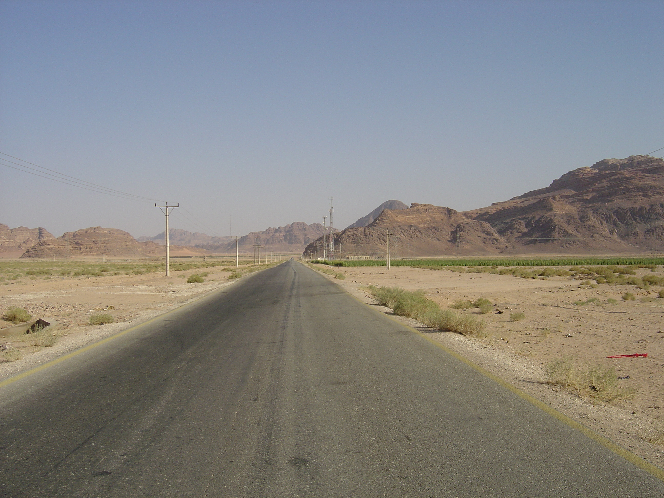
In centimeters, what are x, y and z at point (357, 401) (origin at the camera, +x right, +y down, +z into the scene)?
(31, 183, 564)

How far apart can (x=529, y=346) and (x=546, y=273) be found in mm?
42339

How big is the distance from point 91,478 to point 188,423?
48.9 inches

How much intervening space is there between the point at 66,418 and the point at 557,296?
2425cm

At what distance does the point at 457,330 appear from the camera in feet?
38.9

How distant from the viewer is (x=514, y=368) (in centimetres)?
777

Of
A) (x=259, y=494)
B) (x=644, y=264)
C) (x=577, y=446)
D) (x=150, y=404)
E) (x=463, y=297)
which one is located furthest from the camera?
(x=644, y=264)

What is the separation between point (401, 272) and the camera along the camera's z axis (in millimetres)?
63344

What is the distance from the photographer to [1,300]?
22.5 metres

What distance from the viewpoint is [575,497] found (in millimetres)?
3414

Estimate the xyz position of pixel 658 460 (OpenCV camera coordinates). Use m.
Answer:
(2.85, 1.85, 4.11)

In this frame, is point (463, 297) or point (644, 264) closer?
point (463, 297)

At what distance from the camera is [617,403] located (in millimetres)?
6113

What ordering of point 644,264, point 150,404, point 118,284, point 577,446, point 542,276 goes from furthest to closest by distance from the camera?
point 644,264 > point 542,276 > point 118,284 > point 150,404 > point 577,446

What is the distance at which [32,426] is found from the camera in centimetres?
485

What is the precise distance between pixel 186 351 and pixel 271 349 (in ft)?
5.26

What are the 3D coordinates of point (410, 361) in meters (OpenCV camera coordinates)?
(1.31, 1.88, 7.88)

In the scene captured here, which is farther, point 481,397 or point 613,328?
point 613,328

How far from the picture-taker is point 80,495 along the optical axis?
3.46 meters

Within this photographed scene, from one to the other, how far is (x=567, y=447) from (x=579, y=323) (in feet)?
39.0

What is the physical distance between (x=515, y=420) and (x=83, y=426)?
178 inches

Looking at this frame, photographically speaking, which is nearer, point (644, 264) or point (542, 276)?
point (542, 276)

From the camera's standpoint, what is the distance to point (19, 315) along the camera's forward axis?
15336mm
